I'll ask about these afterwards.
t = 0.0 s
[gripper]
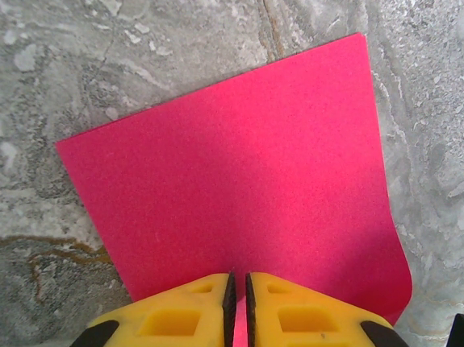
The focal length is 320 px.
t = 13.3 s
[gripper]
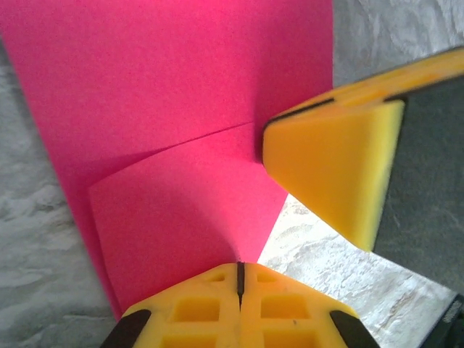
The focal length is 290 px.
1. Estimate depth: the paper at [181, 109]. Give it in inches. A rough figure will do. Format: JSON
{"answer_in": 3}
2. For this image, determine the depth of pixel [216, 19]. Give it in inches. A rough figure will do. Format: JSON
{"answer_in": 3}
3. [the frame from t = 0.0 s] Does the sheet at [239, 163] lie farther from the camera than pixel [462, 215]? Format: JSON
{"answer": false}
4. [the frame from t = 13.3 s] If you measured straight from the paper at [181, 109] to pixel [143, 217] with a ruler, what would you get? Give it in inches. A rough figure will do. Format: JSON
{"answer_in": 1}
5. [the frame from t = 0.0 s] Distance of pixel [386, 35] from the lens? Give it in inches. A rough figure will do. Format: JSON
{"answer_in": 4}
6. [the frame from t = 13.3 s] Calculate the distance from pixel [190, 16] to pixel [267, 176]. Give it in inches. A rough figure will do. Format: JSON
{"answer_in": 2}
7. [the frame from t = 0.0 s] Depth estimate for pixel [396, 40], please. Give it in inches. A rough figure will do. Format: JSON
{"answer_in": 4}
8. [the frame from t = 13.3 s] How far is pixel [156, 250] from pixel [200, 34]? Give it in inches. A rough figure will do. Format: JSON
{"answer_in": 2}
